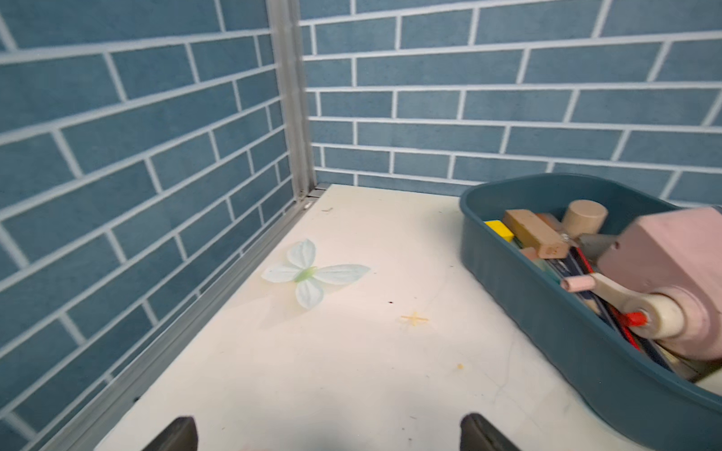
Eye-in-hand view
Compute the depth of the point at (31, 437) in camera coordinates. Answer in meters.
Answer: 0.208
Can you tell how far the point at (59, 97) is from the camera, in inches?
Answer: 8.7
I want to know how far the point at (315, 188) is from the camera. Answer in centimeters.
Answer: 51.8
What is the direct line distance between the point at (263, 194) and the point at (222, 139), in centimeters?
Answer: 11.0
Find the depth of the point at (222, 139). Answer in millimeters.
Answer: 394
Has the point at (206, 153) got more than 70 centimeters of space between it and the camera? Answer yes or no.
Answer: no
